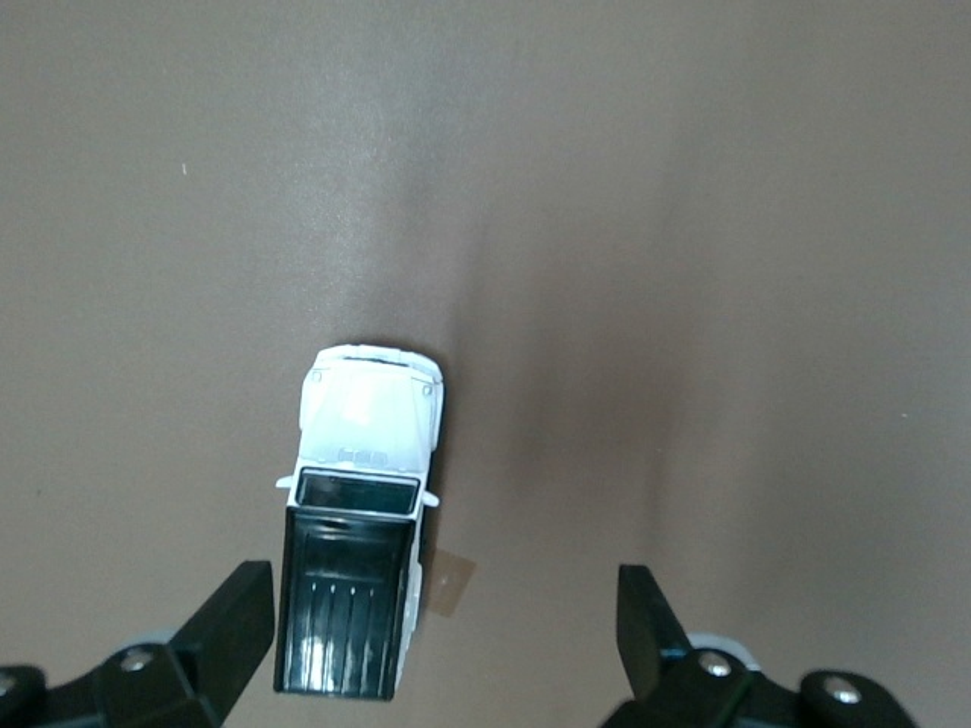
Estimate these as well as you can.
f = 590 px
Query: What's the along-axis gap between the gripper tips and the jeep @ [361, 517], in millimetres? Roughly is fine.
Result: 36
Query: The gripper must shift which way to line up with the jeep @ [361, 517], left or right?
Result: left
